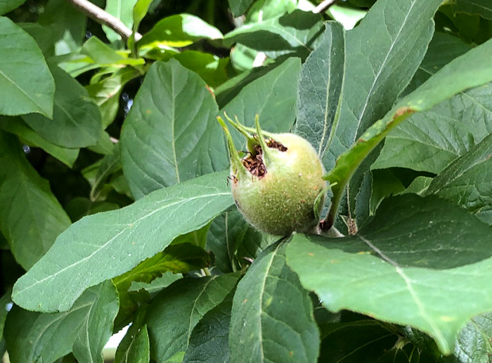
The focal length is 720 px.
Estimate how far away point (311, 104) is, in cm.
26.2
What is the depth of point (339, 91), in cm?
25.2
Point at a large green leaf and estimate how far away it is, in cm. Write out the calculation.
Position in the image: (119, 242)
Edge pixels: (14, 299), (225, 183)
Apparent size = sqrt((225 - 14)^2 + (299 - 183)^2) = 241 px
Physical size ≈ 8.6 cm
Distance from the camera = focal length * physical size / apparent size = 720 * 8.6 / 241 = 25.7 cm
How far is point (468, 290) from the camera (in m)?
0.174
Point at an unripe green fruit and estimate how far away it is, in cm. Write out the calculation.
Position in the image: (277, 182)
Edge pixels: (228, 117), (302, 231)
Apparent size = sqrt((302 - 228)^2 + (231 - 117)^2) = 136 px
Physical size ≈ 4.3 cm
Distance from the camera = focal length * physical size / apparent size = 720 * 4.3 / 136 = 22.8 cm
